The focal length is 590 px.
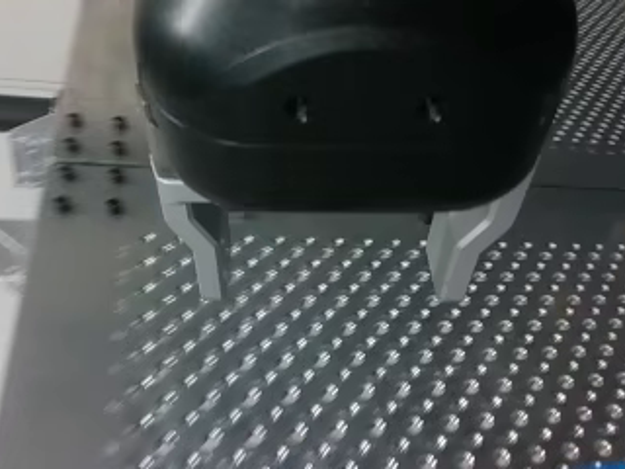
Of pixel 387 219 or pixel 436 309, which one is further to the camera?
pixel 387 219

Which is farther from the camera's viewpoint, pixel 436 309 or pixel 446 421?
pixel 436 309

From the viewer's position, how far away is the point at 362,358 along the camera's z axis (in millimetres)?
322

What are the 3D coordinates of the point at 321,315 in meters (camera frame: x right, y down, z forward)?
(0.005, 0.046, 0.337)

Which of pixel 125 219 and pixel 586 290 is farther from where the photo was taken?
pixel 586 290

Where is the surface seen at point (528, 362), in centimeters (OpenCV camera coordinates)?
(12.3, 7.3, 34.3)

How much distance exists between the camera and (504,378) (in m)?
0.331

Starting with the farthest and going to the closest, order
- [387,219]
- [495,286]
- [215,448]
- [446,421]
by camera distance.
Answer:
[387,219] > [495,286] > [446,421] > [215,448]

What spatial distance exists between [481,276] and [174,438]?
225 mm

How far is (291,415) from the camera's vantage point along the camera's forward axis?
284 millimetres

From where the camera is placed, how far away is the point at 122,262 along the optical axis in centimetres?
33.3

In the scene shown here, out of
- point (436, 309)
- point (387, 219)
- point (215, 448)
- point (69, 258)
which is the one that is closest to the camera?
point (215, 448)

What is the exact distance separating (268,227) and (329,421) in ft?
0.458

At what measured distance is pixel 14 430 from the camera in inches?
9.81

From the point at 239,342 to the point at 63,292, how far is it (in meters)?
0.097

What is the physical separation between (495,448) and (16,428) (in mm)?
224

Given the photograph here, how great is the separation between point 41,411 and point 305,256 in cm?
17.2

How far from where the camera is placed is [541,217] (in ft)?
1.492

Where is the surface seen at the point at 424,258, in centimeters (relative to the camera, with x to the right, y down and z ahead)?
(7.3, 1.6, 39.1)

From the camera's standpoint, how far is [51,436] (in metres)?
0.251

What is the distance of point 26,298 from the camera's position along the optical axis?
0.991 feet

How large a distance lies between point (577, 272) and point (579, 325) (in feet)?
0.172

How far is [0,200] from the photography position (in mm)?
386
